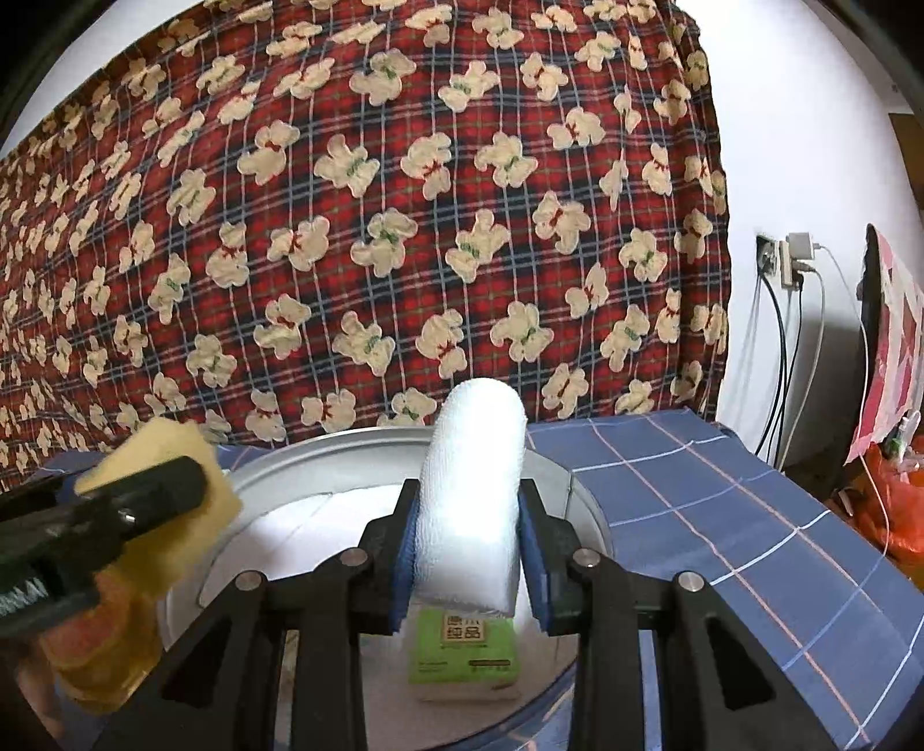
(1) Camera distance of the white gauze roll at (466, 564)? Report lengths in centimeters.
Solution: Somewhere near 8.6 cm.
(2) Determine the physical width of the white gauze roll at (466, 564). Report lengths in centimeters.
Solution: It's about 2.9 cm across.
